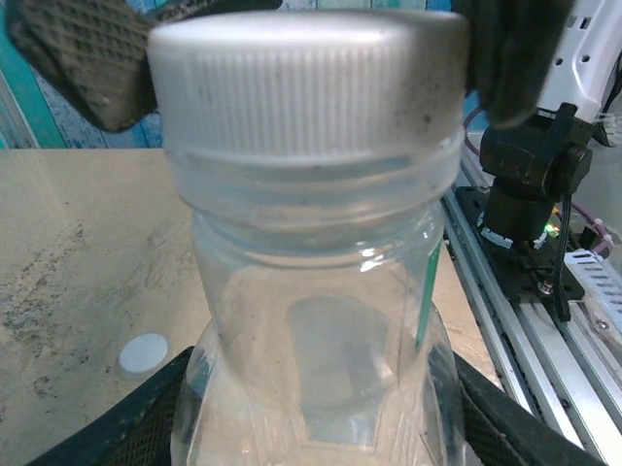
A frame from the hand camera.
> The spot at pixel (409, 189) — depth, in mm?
69 millimetres
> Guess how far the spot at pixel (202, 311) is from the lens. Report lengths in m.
0.351 metres
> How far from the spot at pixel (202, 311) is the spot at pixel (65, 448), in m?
0.302 metres
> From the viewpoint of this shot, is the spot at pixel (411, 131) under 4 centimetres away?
no
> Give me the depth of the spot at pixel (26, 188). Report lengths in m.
0.541 metres
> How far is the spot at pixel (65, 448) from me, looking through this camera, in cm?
5.8 centimetres
